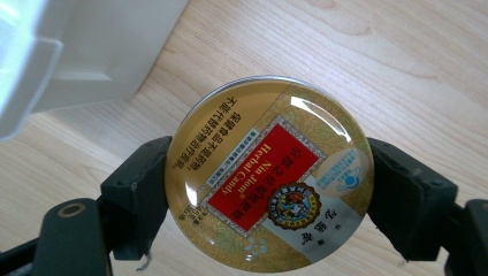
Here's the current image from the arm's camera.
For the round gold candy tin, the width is 6.7 centimetres.
